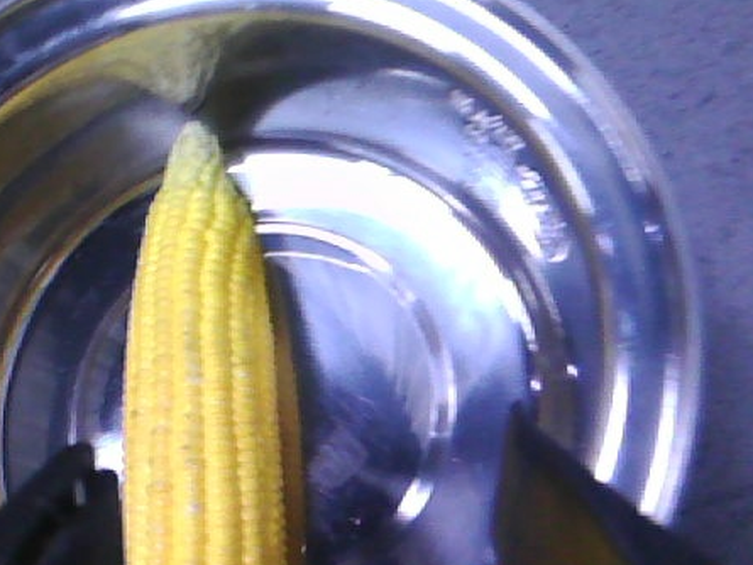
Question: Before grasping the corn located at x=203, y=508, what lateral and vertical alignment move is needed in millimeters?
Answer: 26 mm to the left, 69 mm down

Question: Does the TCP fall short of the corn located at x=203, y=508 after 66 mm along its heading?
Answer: Yes

